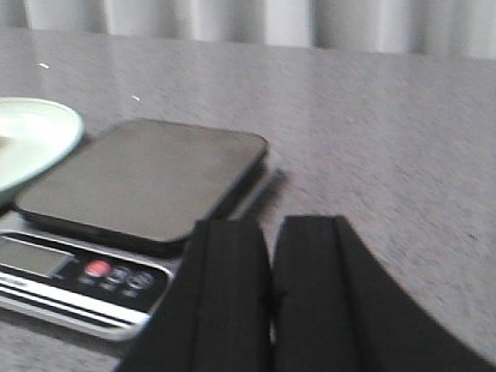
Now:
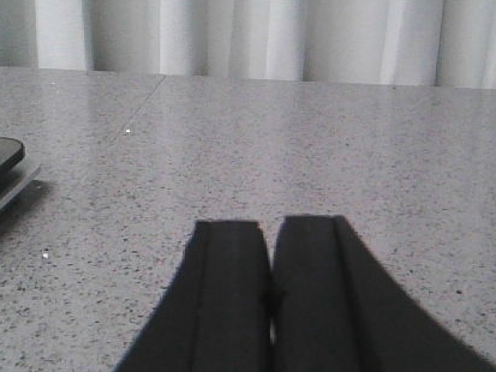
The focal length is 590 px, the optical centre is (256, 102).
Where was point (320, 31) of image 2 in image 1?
out of view
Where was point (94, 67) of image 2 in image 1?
[313, 41]
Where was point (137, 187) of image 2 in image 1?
[363, 182]
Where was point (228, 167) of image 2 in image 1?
[451, 165]
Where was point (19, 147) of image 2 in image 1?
[263, 143]
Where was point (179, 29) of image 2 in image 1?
[397, 5]
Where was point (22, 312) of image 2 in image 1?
hidden
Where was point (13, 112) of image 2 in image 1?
[248, 92]
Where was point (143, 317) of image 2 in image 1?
hidden
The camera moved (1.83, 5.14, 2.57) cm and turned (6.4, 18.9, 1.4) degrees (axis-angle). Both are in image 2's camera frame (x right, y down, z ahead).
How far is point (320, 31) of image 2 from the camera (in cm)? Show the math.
Same point in image 1: out of view, so can't triangulate
Depth by eye ≈ 71.5 cm
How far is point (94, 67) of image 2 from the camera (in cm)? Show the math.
Same point in image 1: (313, 41)
Lens distortion: small
With the camera's turn undone = (313, 41) rotated by (-6.4, -18.9, -1.4) degrees = (115, 108)
Parallax in y = 108 − 67 = 41 px
Pixels from centre = 108 − 102 = 6 px
Depth = (focal length × move down − pixels from centre × move ahead) ÷ parallax = (590 × 5.14 − 6 × 2.57) ÷ 41 = (3032.6 − 15.42) ÷ 41 = 3017.18 ÷ 41 = 73.6 cm
